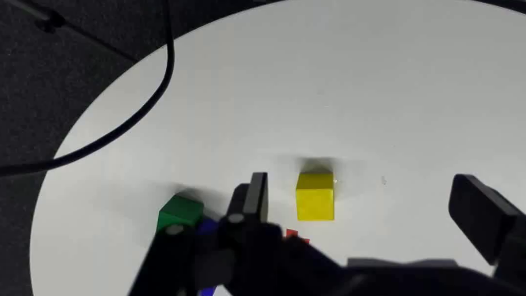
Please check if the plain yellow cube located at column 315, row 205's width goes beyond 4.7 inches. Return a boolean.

false

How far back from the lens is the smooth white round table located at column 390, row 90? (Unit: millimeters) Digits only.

436

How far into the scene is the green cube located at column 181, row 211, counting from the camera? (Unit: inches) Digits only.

19

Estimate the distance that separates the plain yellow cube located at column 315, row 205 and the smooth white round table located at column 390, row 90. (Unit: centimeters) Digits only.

18

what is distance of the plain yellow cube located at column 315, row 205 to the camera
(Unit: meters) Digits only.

0.45

